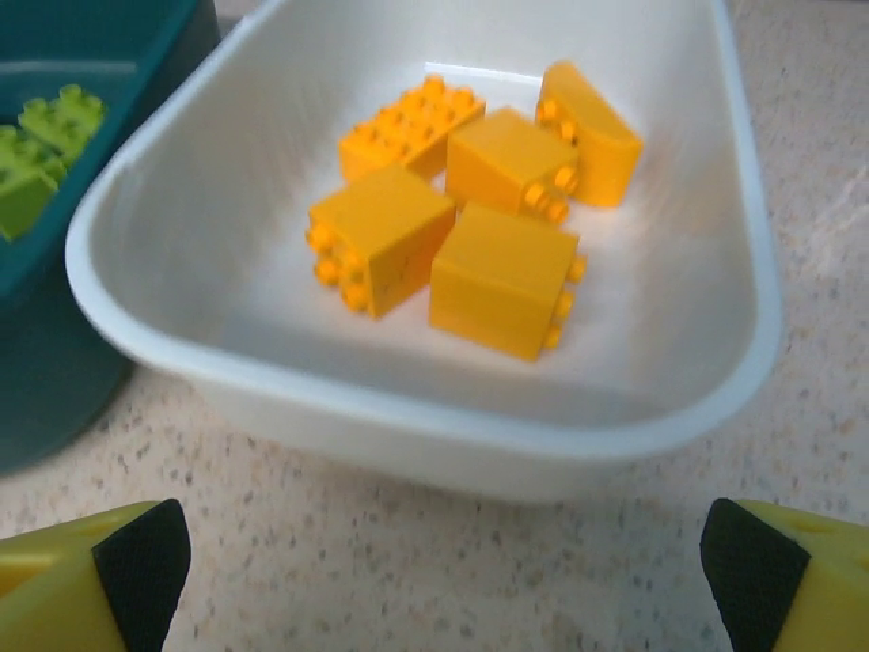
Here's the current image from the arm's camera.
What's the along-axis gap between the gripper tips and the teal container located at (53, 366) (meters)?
0.044 meters.
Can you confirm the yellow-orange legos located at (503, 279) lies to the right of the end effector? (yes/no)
Yes.
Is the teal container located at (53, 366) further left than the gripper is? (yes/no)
Yes.
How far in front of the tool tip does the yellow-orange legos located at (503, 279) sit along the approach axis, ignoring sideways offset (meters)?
0.079 meters.
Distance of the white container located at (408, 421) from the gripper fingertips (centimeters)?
2.0 centimeters.
